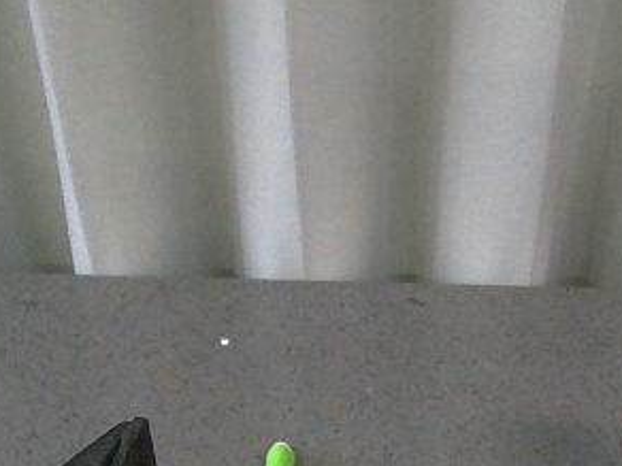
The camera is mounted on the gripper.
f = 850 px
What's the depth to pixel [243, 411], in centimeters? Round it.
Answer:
~53 centimeters.
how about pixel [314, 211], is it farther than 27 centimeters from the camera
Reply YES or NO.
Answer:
YES.
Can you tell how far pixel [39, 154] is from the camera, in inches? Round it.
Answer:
~26 inches.
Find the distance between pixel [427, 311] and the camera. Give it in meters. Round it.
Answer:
~0.62 meters.
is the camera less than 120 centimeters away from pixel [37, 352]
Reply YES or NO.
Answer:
YES.
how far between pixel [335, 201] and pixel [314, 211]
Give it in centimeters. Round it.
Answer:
~2 centimeters.
